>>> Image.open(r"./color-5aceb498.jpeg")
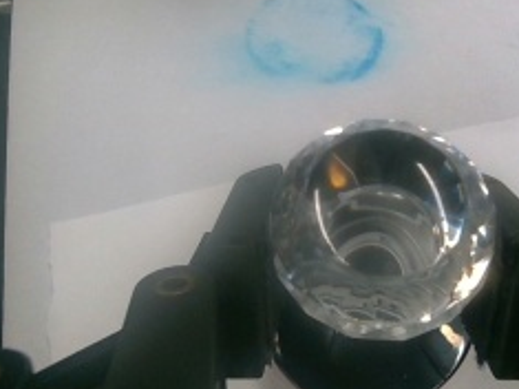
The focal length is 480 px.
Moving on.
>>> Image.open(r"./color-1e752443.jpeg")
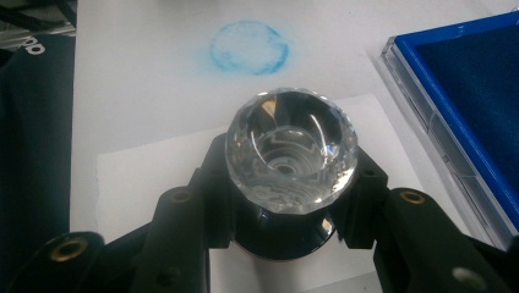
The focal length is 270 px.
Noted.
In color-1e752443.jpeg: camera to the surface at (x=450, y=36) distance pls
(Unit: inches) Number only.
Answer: 5.9
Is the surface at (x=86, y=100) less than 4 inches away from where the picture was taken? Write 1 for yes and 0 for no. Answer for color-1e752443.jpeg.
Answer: 0
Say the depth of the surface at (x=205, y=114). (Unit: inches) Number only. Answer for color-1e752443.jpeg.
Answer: 5.7
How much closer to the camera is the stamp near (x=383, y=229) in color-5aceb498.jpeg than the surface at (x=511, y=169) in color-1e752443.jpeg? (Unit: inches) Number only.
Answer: 1.5
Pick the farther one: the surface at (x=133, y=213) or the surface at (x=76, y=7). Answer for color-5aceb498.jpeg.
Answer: surface at (x=76, y=7)
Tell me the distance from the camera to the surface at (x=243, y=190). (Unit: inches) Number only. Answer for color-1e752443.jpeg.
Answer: 3.0
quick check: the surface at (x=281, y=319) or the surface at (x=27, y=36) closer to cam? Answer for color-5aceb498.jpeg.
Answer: surface at (x=281, y=319)
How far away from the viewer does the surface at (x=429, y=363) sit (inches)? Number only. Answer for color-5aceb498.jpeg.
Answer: 3.5
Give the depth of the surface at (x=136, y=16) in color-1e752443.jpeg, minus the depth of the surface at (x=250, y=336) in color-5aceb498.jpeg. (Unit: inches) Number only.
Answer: 4.0
